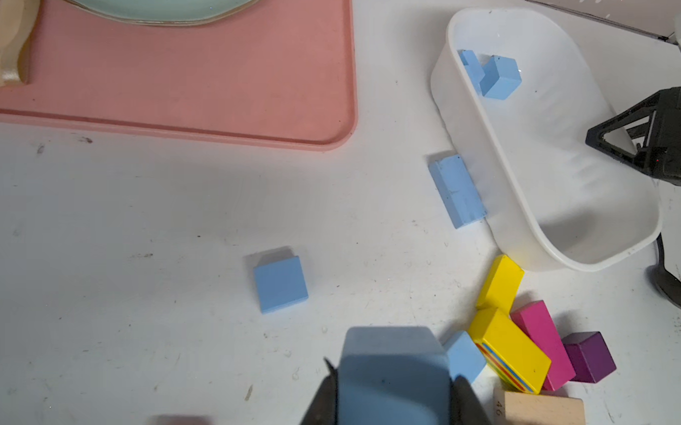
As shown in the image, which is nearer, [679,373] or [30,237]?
[30,237]

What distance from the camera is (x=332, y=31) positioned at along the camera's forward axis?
33.0 cm

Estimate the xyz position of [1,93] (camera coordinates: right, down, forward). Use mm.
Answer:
(-216, -73, 253)

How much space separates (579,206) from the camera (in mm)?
328

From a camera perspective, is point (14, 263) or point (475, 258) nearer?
point (14, 263)

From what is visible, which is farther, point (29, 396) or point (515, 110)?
point (515, 110)

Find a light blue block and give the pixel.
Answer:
(392,416)

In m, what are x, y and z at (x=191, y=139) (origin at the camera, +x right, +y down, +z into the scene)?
(-0.108, -0.052, 0.270)

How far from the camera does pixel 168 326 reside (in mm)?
230

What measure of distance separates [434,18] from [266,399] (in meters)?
0.387

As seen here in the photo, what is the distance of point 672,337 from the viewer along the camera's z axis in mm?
300

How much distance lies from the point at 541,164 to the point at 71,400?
0.407 meters

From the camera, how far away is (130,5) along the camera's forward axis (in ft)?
0.913

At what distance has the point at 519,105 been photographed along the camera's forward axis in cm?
35.5

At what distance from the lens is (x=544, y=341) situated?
0.256 metres

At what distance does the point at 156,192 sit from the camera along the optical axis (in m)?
0.254

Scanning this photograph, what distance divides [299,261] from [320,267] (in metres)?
0.023

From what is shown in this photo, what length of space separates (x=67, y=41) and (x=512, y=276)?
0.381m
